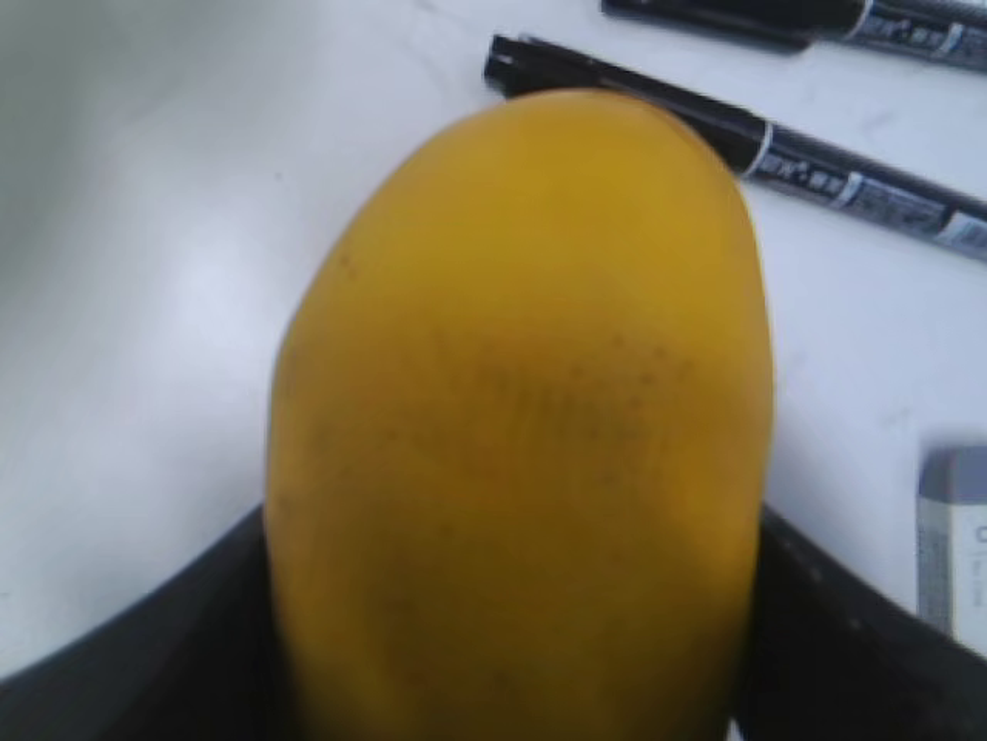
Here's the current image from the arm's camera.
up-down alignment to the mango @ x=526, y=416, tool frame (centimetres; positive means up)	3.9
